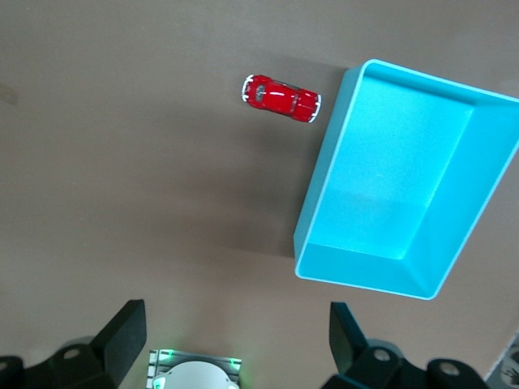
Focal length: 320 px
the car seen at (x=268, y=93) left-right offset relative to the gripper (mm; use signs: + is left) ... -23
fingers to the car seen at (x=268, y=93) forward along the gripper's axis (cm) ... 30.1
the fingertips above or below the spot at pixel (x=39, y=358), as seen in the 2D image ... above
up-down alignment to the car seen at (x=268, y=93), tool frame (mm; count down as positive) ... -171
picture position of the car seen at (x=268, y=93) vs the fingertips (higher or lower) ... higher
